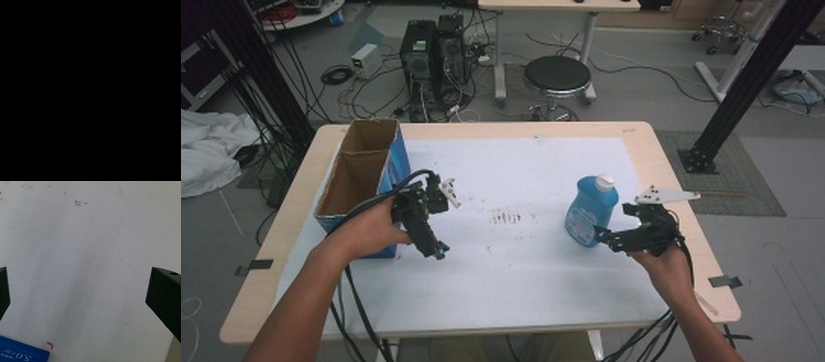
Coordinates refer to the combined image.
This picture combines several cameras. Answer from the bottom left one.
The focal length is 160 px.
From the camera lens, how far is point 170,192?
217 millimetres

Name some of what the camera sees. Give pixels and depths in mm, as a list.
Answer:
- bare white sheet (73, 249): 209 mm
- blue box (17, 351): 187 mm

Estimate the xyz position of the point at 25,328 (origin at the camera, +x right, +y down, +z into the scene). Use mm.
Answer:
(-86, 76, 206)

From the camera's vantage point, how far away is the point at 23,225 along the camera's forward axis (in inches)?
7.95

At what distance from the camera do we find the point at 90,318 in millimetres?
214

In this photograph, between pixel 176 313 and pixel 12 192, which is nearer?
pixel 176 313

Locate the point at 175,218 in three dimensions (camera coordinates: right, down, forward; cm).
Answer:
(10.2, -6.5, 21.9)

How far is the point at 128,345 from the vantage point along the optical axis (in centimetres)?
21.9

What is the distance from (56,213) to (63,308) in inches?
4.80

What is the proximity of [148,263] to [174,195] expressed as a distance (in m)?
0.09

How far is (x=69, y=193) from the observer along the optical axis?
206 millimetres

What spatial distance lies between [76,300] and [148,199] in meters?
0.15

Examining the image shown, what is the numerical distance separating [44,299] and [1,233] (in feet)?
0.34

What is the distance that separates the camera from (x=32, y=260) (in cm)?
20.4

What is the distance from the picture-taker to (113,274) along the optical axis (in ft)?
0.70

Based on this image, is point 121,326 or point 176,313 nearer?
point 176,313

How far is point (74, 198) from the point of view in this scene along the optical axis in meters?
0.21
